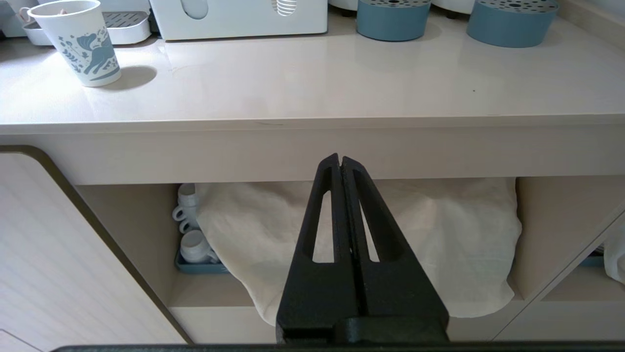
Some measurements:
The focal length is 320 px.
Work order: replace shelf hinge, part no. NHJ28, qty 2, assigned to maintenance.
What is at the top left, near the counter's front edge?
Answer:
A patterned paper cup
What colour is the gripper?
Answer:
Black
In this photo, does point [482, 200] lie less than 200 cm from the point the shot was taken from? Answer yes or no.
Answer:
yes
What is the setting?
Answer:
It is a pale, glossy counter with an open storage space below it.
Is it point [581, 304] or the beige counter located at [313, 92] that's farther from the camera?
Answer:
Point [581, 304], it's more distant.
What's the spatial distance between the beige counter located at [313, 92] and point [84, 18], in centimetres?
Answer:
Roughly 27.9 cm in a straight line.
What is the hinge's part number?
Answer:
The hinge's part number is NHJ28.
